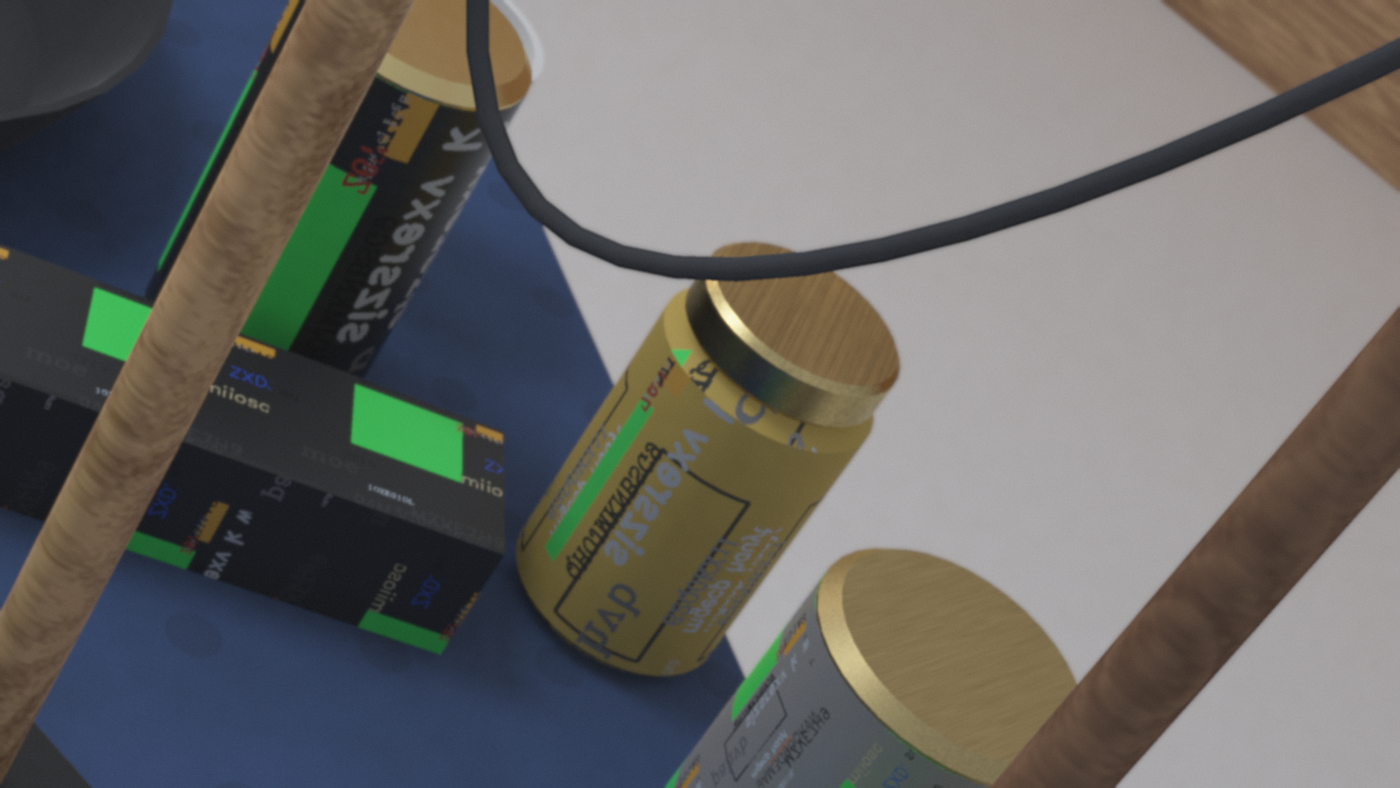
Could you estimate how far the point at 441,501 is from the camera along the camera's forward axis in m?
0.652

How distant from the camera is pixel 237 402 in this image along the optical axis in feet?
2.102

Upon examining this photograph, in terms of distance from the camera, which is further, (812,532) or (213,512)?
(812,532)

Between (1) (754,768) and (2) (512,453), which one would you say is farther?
(2) (512,453)

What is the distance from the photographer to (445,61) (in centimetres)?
65.0

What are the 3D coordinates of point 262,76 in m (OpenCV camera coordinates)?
(-0.114, -0.083, 0.663)

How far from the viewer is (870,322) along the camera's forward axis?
26.63 inches

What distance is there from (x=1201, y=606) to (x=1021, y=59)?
2.575m

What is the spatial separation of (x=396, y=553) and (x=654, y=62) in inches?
71.36

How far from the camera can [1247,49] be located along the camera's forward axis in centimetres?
322.8

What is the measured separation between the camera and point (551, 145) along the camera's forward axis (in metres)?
2.207

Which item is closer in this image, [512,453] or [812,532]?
[512,453]

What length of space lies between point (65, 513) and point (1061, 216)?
2.202 m

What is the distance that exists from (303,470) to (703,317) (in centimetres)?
10.9

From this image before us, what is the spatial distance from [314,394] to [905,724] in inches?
7.46

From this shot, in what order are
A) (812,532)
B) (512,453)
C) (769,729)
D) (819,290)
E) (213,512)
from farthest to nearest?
(812,532) > (512,453) > (819,290) > (213,512) > (769,729)

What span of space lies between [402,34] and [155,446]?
20.2 cm

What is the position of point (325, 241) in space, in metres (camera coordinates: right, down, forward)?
(-0.098, -0.040, 0.666)

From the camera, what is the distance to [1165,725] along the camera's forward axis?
14.82 inches

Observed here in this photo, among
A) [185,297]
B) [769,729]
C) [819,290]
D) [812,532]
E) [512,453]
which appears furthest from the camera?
[812,532]

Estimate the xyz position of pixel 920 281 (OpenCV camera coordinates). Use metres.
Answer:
(0.205, -0.105, 2.362)

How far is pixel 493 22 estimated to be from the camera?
2.228 ft

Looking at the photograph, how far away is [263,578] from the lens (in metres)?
0.649
